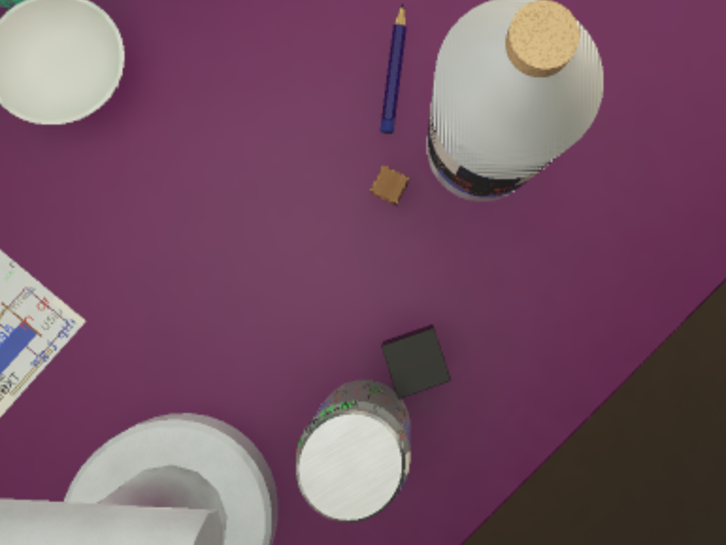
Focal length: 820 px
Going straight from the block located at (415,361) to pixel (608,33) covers 30 cm.
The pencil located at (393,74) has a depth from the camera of 63 cm.
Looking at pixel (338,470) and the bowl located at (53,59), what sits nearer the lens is pixel (338,470).
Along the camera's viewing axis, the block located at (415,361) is 60 cm out.
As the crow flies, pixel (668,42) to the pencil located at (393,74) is 23 cm.
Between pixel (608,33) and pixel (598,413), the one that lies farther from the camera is pixel (598,413).
